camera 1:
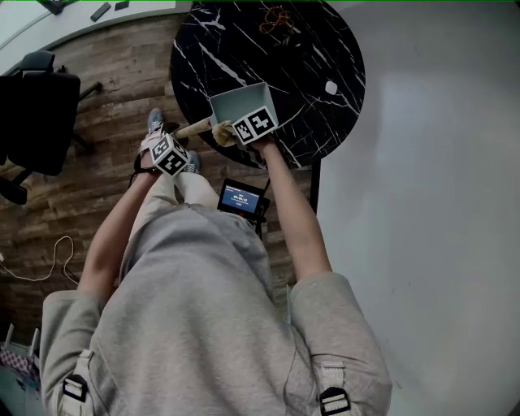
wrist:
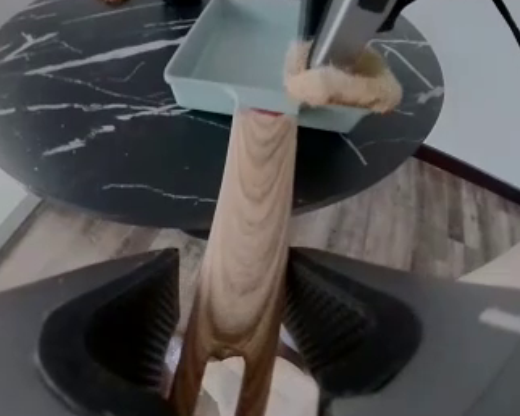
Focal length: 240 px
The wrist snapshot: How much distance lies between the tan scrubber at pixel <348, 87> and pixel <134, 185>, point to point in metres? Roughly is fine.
0.16 metres
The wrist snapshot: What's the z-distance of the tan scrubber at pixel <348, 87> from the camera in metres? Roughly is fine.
0.14 metres
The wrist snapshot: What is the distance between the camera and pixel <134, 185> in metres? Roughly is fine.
0.15 metres
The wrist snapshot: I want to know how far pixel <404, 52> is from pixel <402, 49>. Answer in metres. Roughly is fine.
0.01 metres
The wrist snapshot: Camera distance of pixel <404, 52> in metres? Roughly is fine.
0.28 metres
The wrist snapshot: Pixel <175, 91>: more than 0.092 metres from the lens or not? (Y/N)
Y
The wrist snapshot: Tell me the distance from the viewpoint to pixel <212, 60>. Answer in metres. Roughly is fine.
0.20 metres
